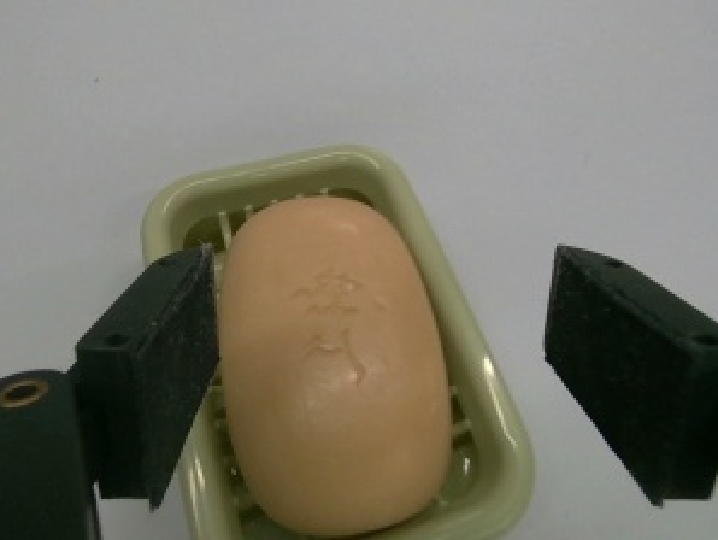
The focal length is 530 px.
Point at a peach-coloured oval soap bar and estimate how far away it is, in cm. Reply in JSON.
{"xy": [333, 360], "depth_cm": 12.5}
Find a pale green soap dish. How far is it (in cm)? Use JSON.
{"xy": [198, 210], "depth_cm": 16.7}
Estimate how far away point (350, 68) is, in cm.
23.9
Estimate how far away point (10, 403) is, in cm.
6.3
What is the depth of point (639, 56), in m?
0.252
